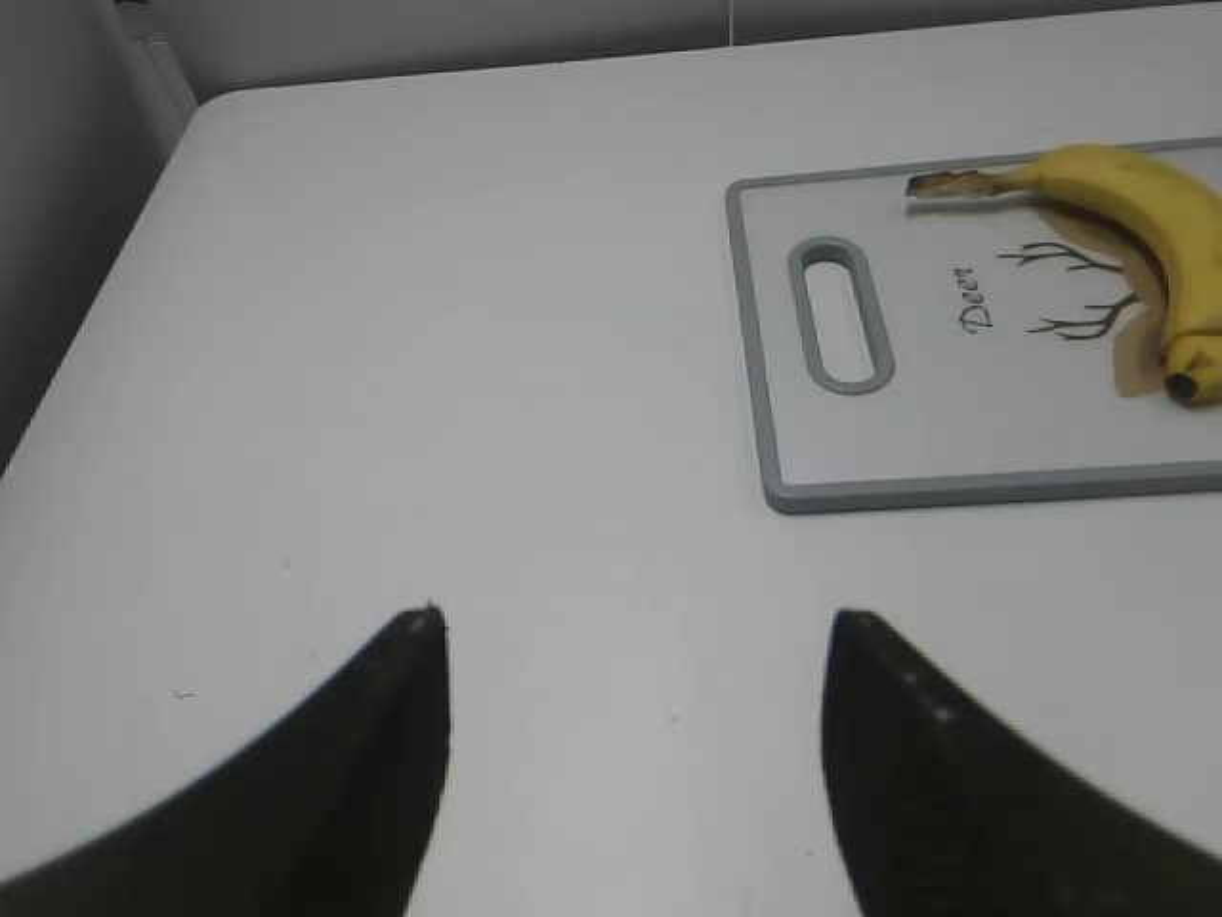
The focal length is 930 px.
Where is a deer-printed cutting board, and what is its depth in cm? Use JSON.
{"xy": [1003, 383], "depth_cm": 42.7}
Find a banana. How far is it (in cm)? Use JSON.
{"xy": [1135, 190], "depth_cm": 46.1}
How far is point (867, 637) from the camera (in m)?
0.106
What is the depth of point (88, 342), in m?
0.522
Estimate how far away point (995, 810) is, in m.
0.074
